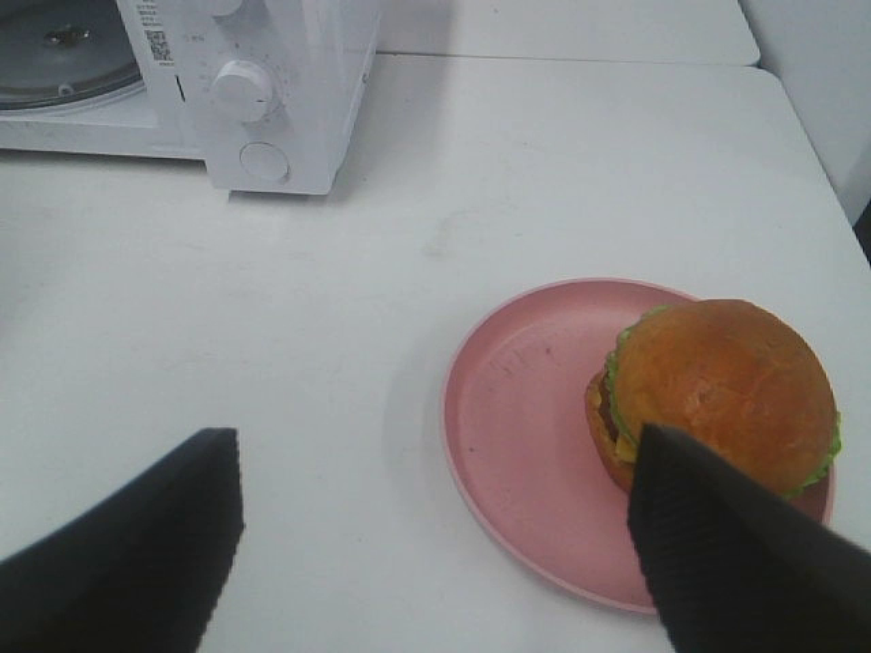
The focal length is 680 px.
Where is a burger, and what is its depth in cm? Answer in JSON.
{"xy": [721, 374], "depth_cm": 29.7}
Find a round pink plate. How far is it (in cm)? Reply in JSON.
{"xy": [524, 408], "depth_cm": 41.1}
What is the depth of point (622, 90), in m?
0.657
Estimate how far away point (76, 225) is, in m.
0.527
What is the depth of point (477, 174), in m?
0.570
